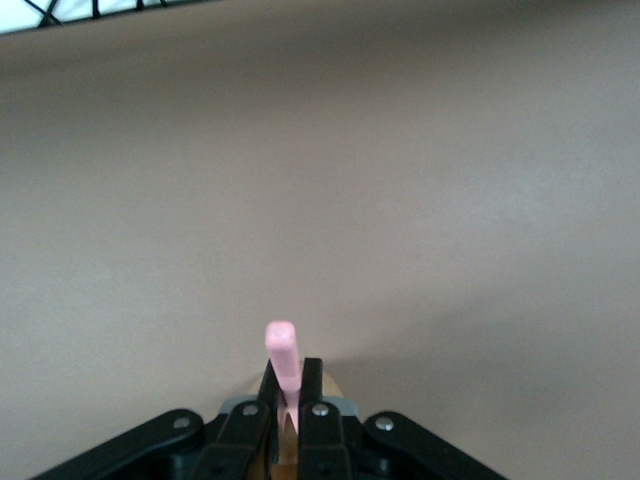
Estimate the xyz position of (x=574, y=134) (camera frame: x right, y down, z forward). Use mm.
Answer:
(234, -100, 356)

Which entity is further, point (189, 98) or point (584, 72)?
point (584, 72)

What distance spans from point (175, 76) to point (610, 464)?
49.9 cm

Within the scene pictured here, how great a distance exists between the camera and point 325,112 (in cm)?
34.3

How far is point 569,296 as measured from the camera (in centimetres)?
33.8

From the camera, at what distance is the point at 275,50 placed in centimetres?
34.7

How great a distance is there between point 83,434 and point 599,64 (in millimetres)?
558

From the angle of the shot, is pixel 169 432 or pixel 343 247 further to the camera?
pixel 343 247

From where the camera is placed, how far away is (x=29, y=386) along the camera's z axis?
0.302 m

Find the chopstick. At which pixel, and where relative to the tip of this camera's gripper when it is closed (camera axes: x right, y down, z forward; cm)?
(283, 365), offset (-0.1, -2.2, -4.5)

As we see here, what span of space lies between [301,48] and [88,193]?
224 millimetres

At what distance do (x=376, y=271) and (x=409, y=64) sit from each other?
19.3cm

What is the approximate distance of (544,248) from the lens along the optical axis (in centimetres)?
34.2

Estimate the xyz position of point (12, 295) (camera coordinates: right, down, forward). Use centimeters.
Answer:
(-25.0, 4.4, 30.9)

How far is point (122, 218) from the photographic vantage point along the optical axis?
0.322 m

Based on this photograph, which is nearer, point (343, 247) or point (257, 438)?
point (257, 438)

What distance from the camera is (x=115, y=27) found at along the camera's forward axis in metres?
0.340

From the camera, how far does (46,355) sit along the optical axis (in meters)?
0.306
